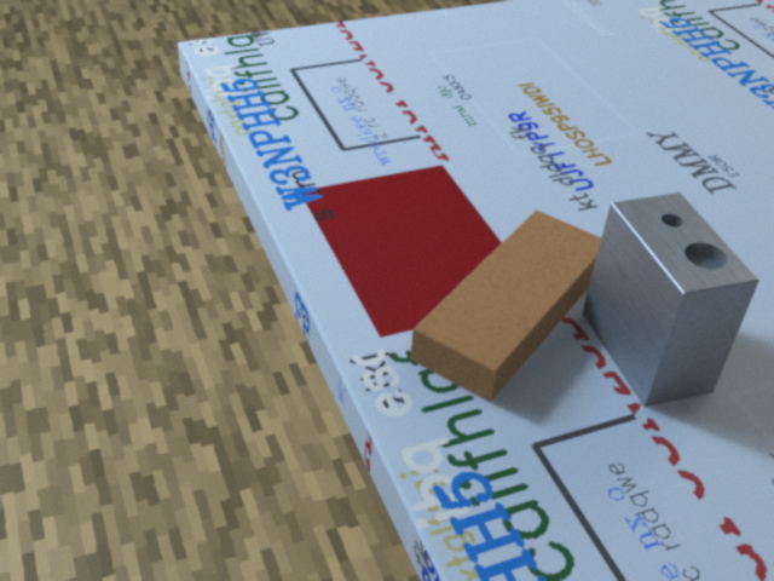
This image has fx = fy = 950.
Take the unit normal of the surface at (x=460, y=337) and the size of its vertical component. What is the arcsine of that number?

90°

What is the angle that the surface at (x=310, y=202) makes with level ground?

0°

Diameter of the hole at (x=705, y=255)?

0.8 in

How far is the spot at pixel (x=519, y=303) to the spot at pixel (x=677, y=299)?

3.6 in

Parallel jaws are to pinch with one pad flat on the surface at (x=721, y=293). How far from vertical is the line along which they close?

89°

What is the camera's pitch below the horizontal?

41°

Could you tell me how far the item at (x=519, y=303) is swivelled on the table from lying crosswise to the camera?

55°

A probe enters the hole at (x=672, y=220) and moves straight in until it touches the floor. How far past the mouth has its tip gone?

0.2 in

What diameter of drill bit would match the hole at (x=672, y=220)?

0.4 in

